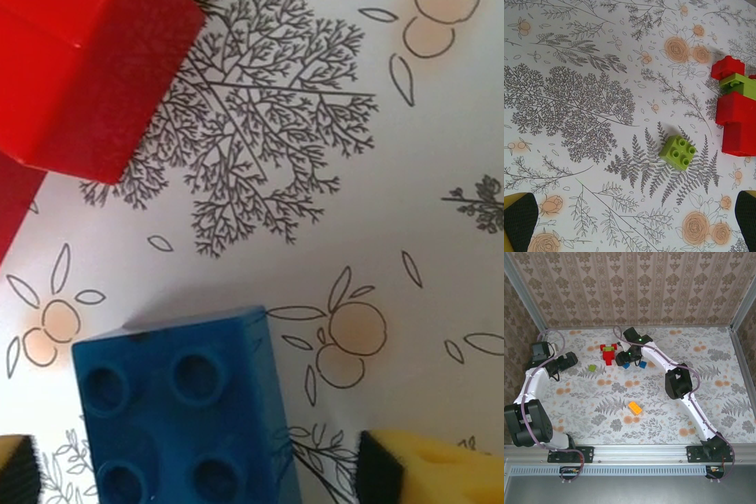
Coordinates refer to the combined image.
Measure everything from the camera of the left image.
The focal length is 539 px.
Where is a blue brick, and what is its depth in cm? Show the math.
Pixel: (188, 461)
Edge pixels: (96, 479), (290, 444)
Apparent size = √((290 − 96)² + (479 − 444)²) = 197 px
True size ≈ 3.4 cm
Distance = focal length × true size ÷ apparent size = 539 × 3.4 ÷ 197 = 9.3 cm
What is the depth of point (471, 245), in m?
0.090
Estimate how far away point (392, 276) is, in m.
0.095
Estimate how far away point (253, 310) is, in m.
0.095
